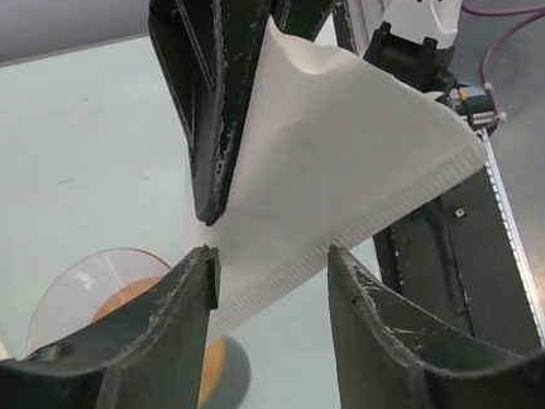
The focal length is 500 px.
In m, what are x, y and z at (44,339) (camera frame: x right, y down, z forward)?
(-0.158, 0.094, 0.342)

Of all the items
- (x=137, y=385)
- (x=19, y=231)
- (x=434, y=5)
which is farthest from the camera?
(x=19, y=231)

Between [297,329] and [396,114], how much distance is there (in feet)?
1.40

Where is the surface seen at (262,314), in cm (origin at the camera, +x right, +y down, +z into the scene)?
(-1.1, 11.9, 53.5)

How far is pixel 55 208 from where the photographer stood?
65.6 centimetres

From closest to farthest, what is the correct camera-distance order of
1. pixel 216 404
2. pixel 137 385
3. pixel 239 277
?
pixel 137 385
pixel 239 277
pixel 216 404

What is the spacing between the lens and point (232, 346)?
52.5 centimetres

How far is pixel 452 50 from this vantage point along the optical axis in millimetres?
466

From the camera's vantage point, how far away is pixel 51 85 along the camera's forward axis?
76.7 centimetres

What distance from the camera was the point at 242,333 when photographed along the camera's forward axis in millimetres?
530

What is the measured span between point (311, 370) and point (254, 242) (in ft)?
1.26

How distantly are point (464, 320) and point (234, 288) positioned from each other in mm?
400

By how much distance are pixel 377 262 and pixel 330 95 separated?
442mm

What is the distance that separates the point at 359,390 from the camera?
9.0 centimetres

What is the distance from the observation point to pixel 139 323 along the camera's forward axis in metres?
0.09

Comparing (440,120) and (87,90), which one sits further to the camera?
(87,90)

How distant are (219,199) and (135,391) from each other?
3.33 inches

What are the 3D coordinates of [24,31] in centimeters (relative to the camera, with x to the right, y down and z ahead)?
(-42.0, -29.4, 83.0)

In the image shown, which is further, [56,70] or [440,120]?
[56,70]

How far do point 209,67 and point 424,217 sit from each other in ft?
1.46

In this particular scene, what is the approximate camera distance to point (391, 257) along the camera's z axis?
1.762ft

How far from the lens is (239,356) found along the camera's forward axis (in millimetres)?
519
